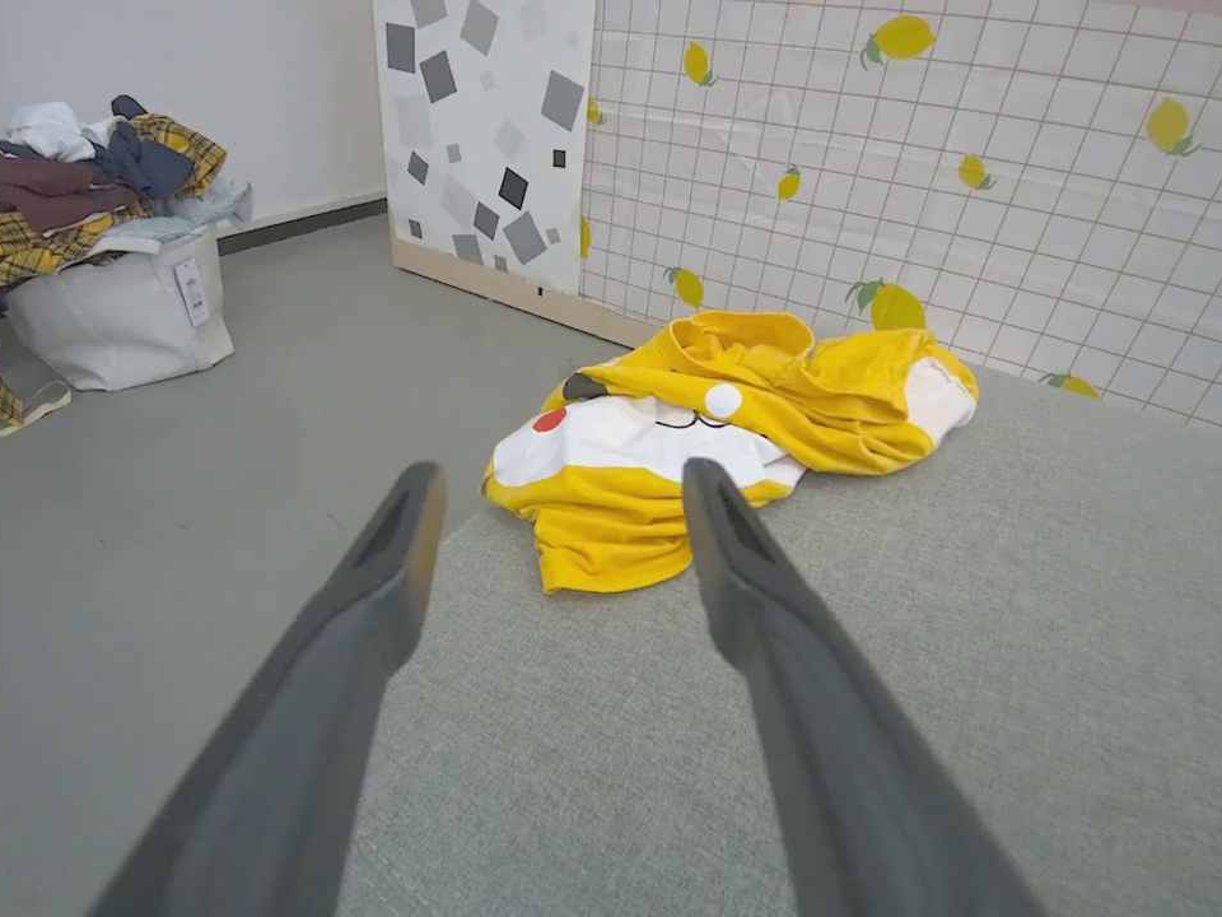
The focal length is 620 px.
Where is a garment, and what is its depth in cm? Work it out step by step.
Position in the image: (57, 192)
Edge pixels: (40, 232), (49, 160)
Span in pixels = sqrt((49 - 40)**2 + (232 - 160)**2) = 73 px
True span ~ 10.4 cm
Distance from the camera = focal length * true span / span in pixels = 620 * 10.4 / 73 = 88.3 cm
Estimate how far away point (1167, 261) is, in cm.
72.2
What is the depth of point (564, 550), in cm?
29.0
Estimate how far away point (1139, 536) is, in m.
0.29
